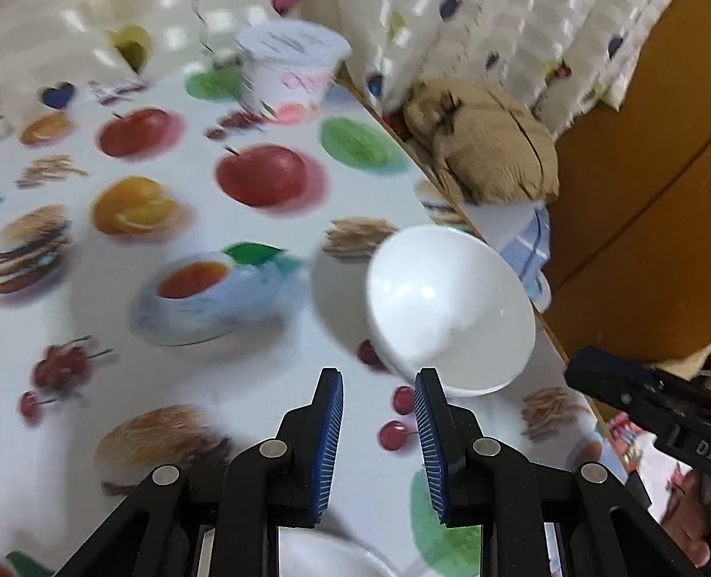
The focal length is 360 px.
Operator: What distance separates the spot at x=662, y=194 from the camera (centimeters)?
Robot: 59.3 centimeters
Operator: What distance separates the spot at x=117, y=385 from the camera (centimeters)?
Robot: 18.2 centimeters
Operator: What distance separates the spot at x=182, y=57 from the camera (centimeters)?
Robot: 33.8 centimeters
Operator: What distance separates the spot at x=362, y=343 from the camera (centimeters)?
Robot: 24.1 centimeters
